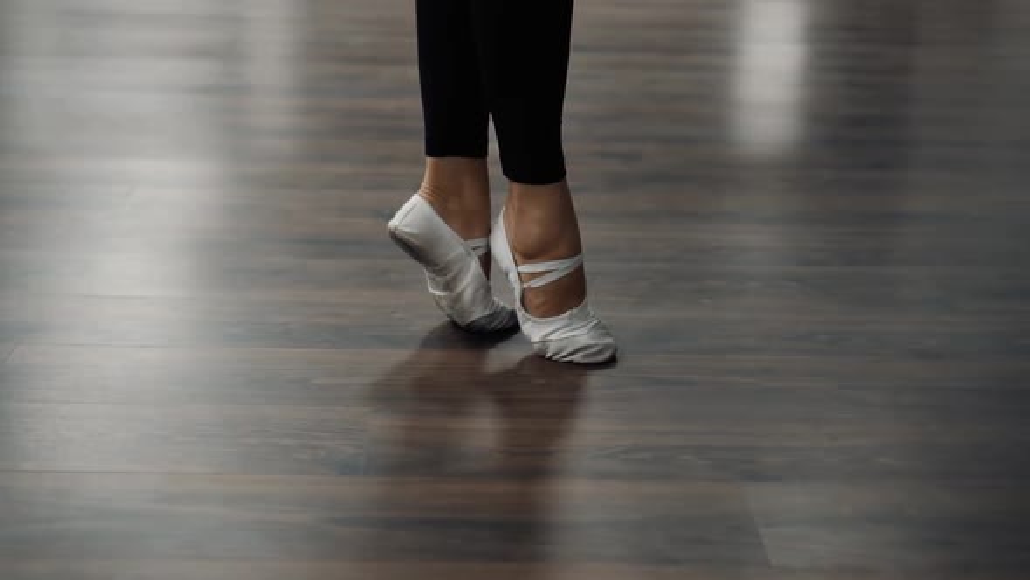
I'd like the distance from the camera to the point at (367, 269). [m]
approx. 3.184 metres
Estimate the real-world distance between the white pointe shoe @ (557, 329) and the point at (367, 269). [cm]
approx. 40.0 centimetres
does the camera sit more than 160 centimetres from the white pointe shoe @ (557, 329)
yes
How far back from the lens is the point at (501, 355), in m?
approx. 2.906 metres
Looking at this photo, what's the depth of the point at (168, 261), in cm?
approx. 319.7 centimetres
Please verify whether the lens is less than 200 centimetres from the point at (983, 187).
no
